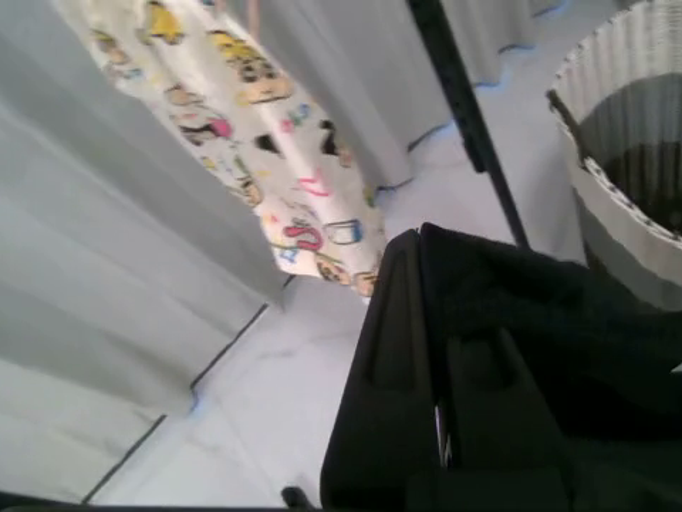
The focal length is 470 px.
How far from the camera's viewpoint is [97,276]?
1033mm

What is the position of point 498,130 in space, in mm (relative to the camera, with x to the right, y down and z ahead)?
(469, -375, 1347)

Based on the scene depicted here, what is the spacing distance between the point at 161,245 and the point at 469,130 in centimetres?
75.8

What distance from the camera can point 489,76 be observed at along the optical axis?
4.743 feet

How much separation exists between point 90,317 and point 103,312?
27 millimetres

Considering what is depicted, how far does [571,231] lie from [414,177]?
0.51m

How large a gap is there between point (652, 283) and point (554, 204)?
1.611 feet

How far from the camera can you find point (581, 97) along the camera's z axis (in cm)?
80.1

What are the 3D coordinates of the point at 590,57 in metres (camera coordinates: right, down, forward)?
(0.438, -0.349, 0.774)

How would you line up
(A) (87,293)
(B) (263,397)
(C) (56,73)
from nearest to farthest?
(C) (56,73)
(A) (87,293)
(B) (263,397)

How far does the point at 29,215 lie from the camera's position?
35.65 inches

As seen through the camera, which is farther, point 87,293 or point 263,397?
point 263,397

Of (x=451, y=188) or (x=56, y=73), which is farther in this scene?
(x=451, y=188)

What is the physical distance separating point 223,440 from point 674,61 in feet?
4.28

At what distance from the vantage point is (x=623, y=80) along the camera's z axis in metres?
0.83

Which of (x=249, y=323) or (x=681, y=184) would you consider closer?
(x=681, y=184)

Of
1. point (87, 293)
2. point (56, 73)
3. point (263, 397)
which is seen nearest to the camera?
point (56, 73)

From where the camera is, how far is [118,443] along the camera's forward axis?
1.30m

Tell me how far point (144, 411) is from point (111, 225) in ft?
1.75

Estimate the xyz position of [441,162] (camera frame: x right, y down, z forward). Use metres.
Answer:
(0.304, -0.282, 1.386)

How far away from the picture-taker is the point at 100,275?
3.398 feet

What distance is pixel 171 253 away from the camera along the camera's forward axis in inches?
44.11

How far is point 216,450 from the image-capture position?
1.21 m
